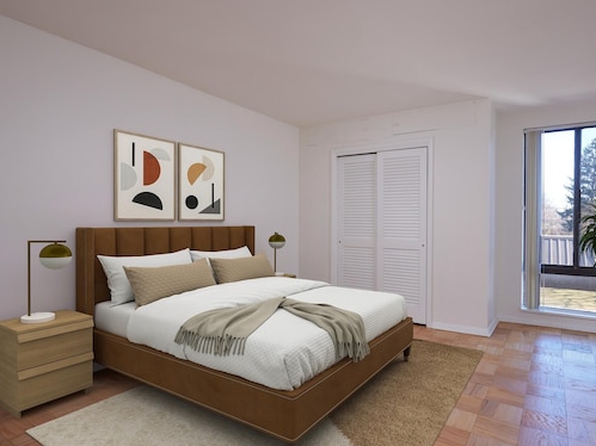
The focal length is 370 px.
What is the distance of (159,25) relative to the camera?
2.72 m

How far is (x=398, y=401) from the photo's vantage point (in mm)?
2536

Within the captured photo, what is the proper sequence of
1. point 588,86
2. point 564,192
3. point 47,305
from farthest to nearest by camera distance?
1. point 564,192
2. point 588,86
3. point 47,305

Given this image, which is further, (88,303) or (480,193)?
(480,193)

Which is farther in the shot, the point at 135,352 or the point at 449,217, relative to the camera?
the point at 449,217

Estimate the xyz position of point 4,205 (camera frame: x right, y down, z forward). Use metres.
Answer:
(-2.03, -0.12, 2.72)

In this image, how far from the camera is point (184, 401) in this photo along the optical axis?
2.64 metres

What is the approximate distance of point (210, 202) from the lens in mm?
4133

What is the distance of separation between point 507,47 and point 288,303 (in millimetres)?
2599

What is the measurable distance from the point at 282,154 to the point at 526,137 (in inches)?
125

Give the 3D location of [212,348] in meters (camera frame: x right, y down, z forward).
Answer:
(-0.50, 0.74, 2.19)

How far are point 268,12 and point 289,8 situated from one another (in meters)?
0.15

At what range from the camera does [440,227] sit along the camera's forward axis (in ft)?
13.9

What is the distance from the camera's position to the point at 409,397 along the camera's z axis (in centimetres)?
258

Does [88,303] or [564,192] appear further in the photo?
[564,192]

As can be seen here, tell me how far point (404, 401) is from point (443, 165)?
108 inches

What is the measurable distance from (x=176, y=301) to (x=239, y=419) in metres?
1.01

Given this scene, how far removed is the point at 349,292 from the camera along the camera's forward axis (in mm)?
3245

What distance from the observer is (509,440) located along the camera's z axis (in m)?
2.04

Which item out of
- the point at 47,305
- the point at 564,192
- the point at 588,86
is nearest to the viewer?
the point at 47,305

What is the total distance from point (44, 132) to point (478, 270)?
4.23 metres

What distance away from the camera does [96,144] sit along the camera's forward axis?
3208 mm

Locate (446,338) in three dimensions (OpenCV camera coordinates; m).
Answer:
(1.63, 1.27, 3.90)
